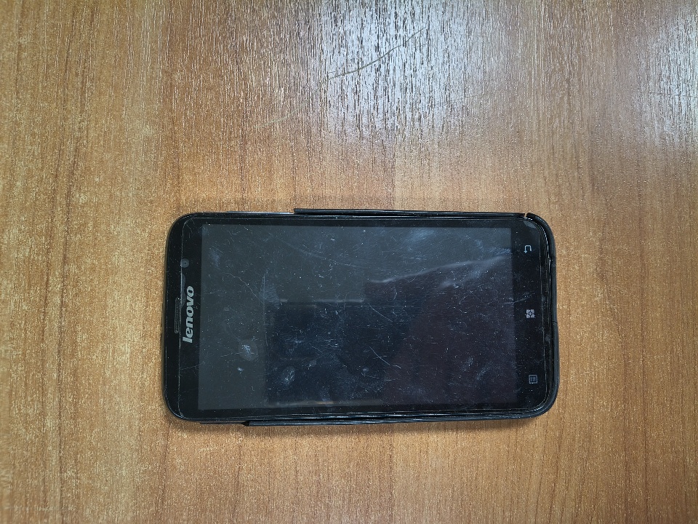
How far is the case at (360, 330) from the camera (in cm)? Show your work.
Edges: (162, 322), (557, 322)
Physical size ≈ 15.6 cm
Size in the image = 557 - 162 = 395 px
Focal length ≈ 520 px
Depth = focal length × physical size / size in the image = 520 × 15.6 / 395 = 20.5 cm
